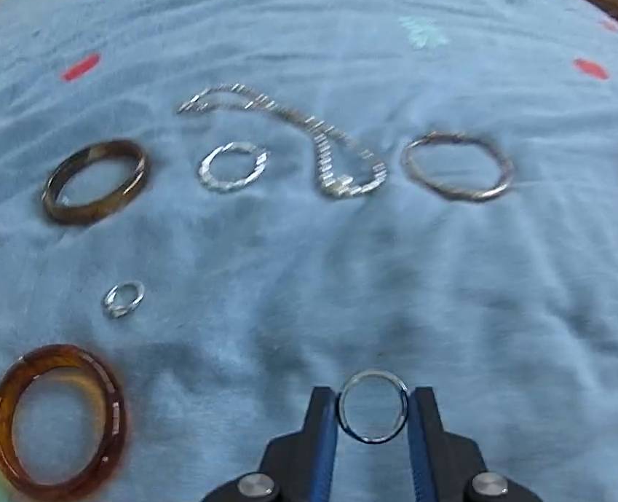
<question>Find the depth of the point at (549, 312). [metres] Return JSON.</question>
<answer>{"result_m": 0.195}</answer>
<question>Find the depth of the point at (124, 17). [metres] Return JSON.</question>
<answer>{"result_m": 0.463}</answer>
<question>Find the depth of the point at (558, 42). [metres] Return JSON.</question>
<answer>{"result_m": 0.455}</answer>
<question>Find the depth of the point at (206, 192). [metres] Return JSON.</question>
<answer>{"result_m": 0.252}</answer>
